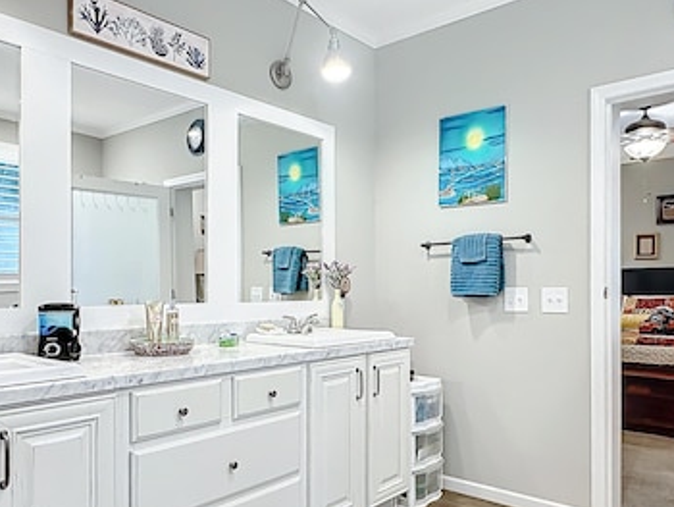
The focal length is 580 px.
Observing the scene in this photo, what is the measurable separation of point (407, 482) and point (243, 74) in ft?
7.12

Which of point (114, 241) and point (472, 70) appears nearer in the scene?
point (114, 241)

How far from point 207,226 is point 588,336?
1.88m

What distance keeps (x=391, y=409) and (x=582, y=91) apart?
70.9 inches

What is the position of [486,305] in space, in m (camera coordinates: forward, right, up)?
(3.14, 0.82, -0.29)

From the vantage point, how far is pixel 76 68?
2.28 metres

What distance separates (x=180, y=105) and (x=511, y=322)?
1.95 m

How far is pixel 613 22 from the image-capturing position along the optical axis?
278cm

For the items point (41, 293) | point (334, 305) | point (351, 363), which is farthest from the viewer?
point (334, 305)

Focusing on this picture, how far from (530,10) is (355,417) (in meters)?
2.23

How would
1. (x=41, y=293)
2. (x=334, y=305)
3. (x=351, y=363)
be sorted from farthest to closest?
(x=334, y=305)
(x=351, y=363)
(x=41, y=293)

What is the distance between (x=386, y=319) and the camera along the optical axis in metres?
3.59

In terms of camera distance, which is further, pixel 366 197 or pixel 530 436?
pixel 366 197

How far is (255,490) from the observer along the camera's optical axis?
2128mm

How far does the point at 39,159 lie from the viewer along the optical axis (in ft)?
7.02

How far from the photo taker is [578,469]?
9.00 feet

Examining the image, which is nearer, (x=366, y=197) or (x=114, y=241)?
(x=114, y=241)

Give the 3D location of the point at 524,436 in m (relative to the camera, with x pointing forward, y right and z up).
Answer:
(2.95, 0.98, -0.96)

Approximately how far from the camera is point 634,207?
6991mm

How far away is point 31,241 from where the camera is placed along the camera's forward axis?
2.09 meters

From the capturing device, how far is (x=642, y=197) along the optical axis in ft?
22.7

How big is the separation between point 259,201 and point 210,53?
711 mm

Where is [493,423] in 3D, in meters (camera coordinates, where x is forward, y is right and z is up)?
(3.07, 0.85, -0.92)
